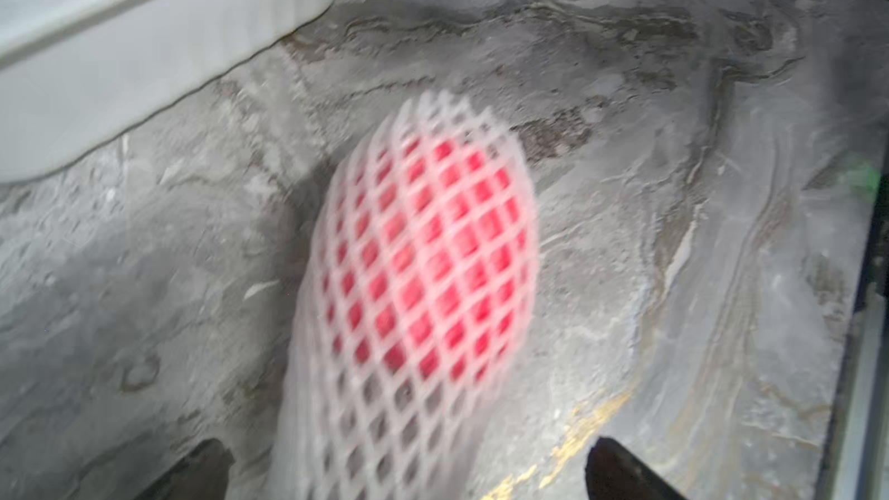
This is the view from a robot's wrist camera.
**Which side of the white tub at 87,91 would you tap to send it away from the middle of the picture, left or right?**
right

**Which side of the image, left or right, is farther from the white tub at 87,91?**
right

